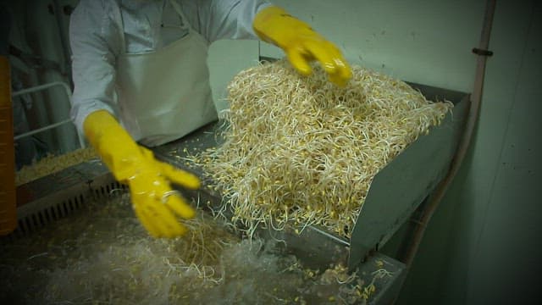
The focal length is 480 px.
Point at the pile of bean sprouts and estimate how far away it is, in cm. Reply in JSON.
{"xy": [312, 144], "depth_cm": 114.0}
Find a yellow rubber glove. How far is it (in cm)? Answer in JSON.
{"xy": [142, 176], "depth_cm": 107.0}
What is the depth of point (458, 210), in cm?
160.1
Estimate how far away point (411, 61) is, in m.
1.490
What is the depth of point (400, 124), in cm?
119.6
